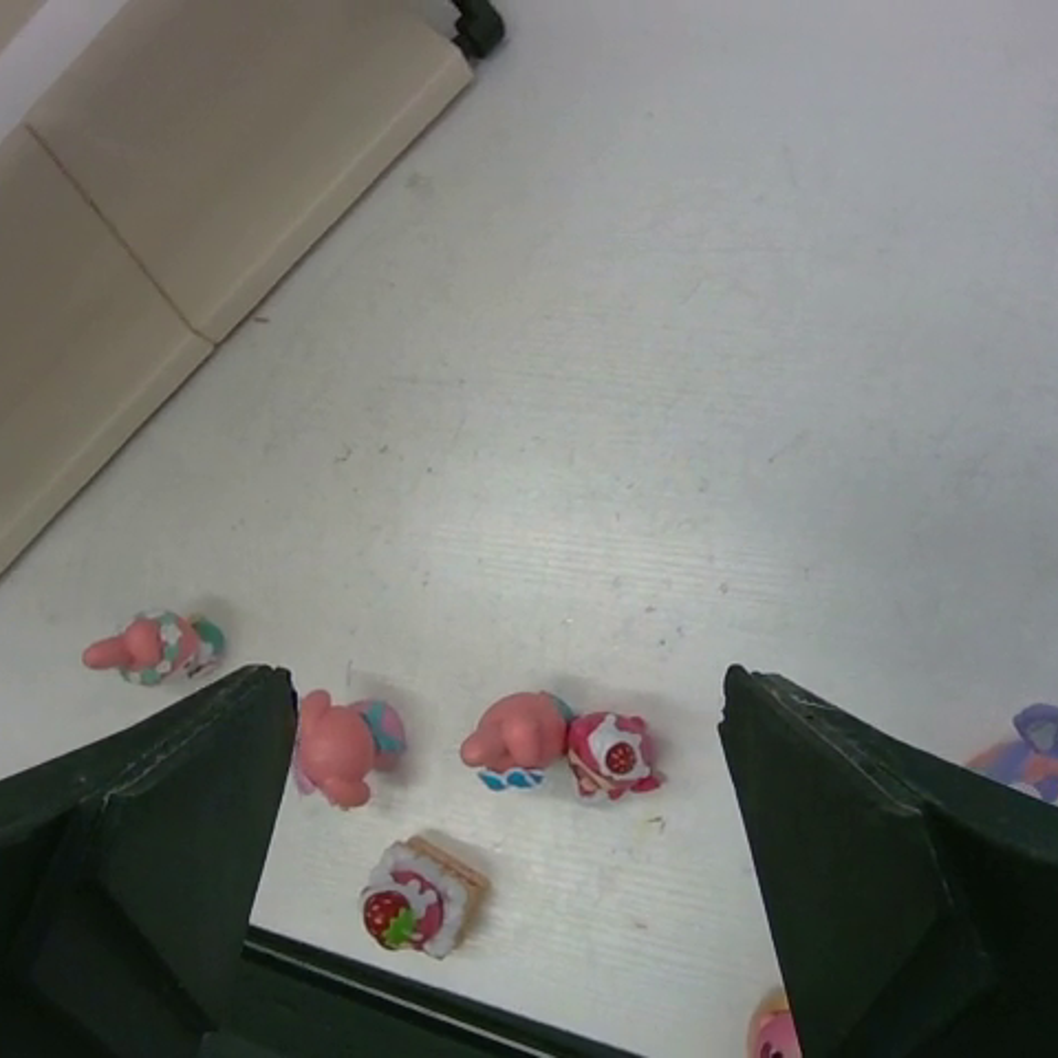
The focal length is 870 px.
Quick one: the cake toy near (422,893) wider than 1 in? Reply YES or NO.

YES.

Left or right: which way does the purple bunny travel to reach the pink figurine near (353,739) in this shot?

Left.

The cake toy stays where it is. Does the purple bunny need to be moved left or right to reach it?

Left.

